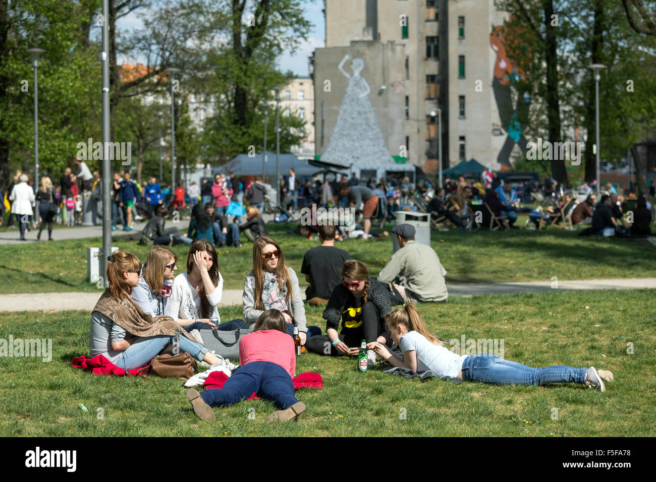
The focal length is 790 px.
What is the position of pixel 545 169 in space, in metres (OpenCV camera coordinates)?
(19.41, -6.41, 70.06)

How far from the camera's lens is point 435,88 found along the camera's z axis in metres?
73.2

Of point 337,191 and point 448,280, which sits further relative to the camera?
point 337,191

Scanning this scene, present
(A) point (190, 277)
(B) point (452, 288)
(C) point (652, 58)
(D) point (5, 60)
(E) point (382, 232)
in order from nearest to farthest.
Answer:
1. (A) point (190, 277)
2. (B) point (452, 288)
3. (E) point (382, 232)
4. (D) point (5, 60)
5. (C) point (652, 58)

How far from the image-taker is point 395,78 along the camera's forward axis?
210 ft

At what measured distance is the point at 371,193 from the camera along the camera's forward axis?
883 inches

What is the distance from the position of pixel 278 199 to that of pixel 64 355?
2705 cm

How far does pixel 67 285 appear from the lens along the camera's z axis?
46.6 feet

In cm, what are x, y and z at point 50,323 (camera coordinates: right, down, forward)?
(-355, 106, 1007)

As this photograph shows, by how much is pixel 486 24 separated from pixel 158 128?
1208 inches

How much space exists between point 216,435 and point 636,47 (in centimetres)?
3743

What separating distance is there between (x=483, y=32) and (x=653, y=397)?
67.8 meters

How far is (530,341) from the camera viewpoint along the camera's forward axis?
360 inches

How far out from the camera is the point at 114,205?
24.3 metres

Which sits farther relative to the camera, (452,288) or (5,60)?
(5,60)

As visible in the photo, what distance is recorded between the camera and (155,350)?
24.4 ft

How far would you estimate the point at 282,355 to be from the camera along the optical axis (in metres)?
6.84

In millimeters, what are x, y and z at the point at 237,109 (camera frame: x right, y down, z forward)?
(-5731, -8349, 49719)

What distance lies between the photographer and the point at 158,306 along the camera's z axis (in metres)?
8.20

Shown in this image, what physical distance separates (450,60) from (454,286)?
195 feet

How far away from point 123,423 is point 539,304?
7.52m

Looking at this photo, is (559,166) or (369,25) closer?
(559,166)

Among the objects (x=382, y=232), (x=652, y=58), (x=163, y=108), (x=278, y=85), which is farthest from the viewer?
(x=163, y=108)
